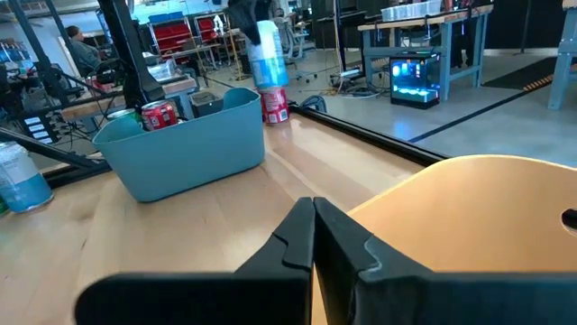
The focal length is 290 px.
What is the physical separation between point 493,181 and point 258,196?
1.033 feet

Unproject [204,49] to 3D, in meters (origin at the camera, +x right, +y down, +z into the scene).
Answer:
(-1.448, -1.972, 5.039)

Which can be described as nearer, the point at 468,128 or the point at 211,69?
the point at 468,128

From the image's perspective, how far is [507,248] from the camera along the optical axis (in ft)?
0.691

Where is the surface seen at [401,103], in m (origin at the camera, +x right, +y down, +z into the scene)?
(1.453, -0.760, 3.708)

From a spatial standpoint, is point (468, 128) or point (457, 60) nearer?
point (468, 128)

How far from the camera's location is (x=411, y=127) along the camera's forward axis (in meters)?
2.957

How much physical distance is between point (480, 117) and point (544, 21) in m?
2.619

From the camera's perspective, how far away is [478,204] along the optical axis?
20.7cm

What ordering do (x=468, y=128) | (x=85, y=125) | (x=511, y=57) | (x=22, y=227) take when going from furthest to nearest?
(x=511, y=57) > (x=468, y=128) > (x=85, y=125) > (x=22, y=227)

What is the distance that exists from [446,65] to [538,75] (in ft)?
4.304

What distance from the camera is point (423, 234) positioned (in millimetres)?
204

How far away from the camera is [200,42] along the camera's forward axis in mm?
5107

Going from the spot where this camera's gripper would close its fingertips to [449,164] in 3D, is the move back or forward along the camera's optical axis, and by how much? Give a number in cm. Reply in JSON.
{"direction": "forward", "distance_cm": 9.1}

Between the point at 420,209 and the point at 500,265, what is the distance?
8.4 cm

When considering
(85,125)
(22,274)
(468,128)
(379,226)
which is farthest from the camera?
(468,128)

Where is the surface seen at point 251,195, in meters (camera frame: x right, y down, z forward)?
(-0.057, 0.050, 0.454)

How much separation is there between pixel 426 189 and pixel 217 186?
372mm

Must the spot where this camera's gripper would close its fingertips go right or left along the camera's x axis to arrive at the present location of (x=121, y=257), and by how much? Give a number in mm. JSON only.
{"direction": "left", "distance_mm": 227}

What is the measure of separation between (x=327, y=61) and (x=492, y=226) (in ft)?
18.512

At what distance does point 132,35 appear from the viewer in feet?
1.932

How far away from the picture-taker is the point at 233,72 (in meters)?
5.279

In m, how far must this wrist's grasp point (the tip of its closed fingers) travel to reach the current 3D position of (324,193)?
0.318

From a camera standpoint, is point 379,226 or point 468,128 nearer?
point 379,226

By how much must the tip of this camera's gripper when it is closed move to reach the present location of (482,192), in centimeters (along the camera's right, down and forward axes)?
(12.7, 0.2, 9.5)

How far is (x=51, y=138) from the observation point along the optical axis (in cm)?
208.6

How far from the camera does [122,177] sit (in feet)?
1.506
